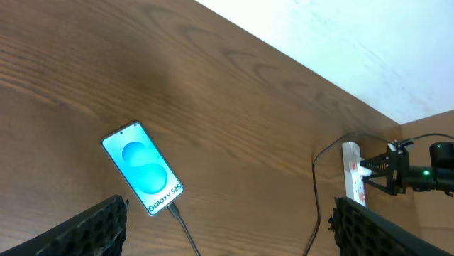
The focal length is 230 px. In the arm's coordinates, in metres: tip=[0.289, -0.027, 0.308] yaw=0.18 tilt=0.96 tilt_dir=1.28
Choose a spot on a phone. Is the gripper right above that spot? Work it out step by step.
Phone: at (128, 145)
Going straight down, the gripper lands at: (114, 213)
Error right in the image ≈ 0.004 m
Error up in the image ≈ 0.103 m
Image right, in the arm's axes = (cos(yaw), sin(yaw)) = (cos(0.18), sin(0.18)) = (0.984, 0.179)
Image up, in the arm's axes = (-sin(yaw), cos(yaw)) = (-0.179, 0.984)
Move = error right × image right + error up × image up = 0.004 × (0.984, 0.179) + 0.103 × (-0.179, 0.984) = (-0.015, 0.102) m
Target = tip + move = (0.289, -0.027) + (-0.015, 0.102) = (0.274, 0.075) m
Distance to move = √((-0.015)² + 0.102²) = 0.103 m
Lined up (within 0.02 m)? 0.103 ≥ 0.02, so no
